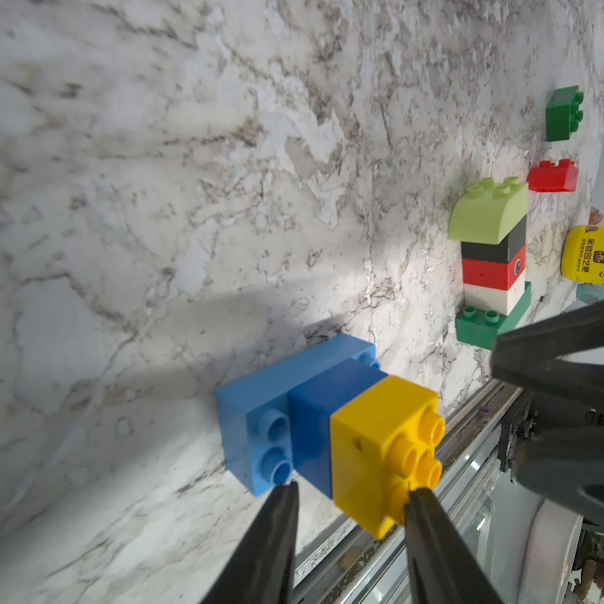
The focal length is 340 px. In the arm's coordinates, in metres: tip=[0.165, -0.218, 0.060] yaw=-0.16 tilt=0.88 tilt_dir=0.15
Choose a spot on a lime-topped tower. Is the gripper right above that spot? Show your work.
Lime-topped tower: pixel (493, 260)
Going straight down, the gripper lands at: (347, 499)
Gap right in the picture ~ 0.171 m
Gap up in the picture ~ 0.048 m
Picture right, in the arm's axes = (cos(yaw), sin(yaw)) = (cos(-0.16), sin(-0.16)) = (0.987, -0.159)
Picture up, in the arm's axes = (-sin(yaw), cos(yaw)) = (0.159, 0.987)
Move = gap right * picture right + gap up * picture up = 0.171 * (0.987, -0.159) + 0.048 * (0.159, 0.987) = (0.176, 0.020) m
Target = tip + move = (0.165, -0.218) + (0.176, 0.020) = (0.341, -0.198) m
Distance to move = sqrt(0.176**2 + 0.020**2) = 0.177 m
Lined up (within 0.02 m)? 0.177 >= 0.02, so no
